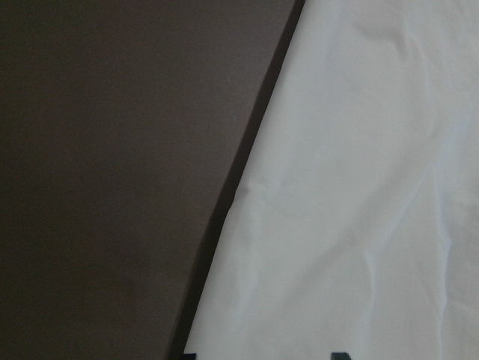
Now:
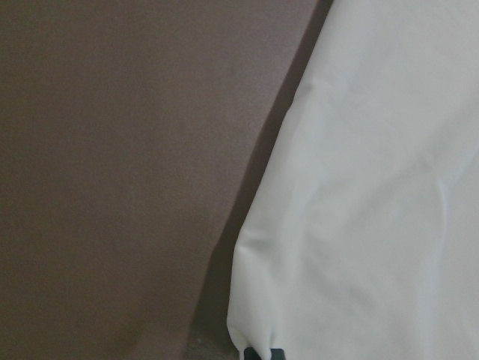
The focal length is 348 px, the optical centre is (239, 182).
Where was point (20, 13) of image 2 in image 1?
out of view
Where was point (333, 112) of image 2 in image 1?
[268, 208]
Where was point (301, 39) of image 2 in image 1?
[237, 149]
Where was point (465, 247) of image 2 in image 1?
[392, 304]
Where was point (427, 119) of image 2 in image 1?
[353, 197]
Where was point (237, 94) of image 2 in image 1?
[183, 207]
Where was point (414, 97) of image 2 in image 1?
[340, 180]
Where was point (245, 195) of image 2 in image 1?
[193, 293]
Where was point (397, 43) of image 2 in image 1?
[323, 136]
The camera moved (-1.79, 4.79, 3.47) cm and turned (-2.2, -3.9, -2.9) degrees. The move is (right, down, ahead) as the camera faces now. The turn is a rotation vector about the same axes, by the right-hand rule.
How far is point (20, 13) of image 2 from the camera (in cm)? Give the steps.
Same point in image 1: out of view, so can't triangulate
Depth ≈ 12.9 cm
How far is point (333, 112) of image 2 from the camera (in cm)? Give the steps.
Same point in image 1: (268, 208)
Lens distortion: small
With the camera's turn undone = (268, 208) rotated by (2.2, 3.9, 2.9) degrees = (291, 197)
Disparity in y = 197 - 112 = 85 px
Pixels from centre = 197 - 182 = 15 px
Depth = (focal length * move down - pixels from centre * move ahead) / disparity = (348 * 4.79 - 15 * 3.47) / 85 = (1666.92 - 52.05) / 85 = 1614.87 / 85 = 19.0 cm
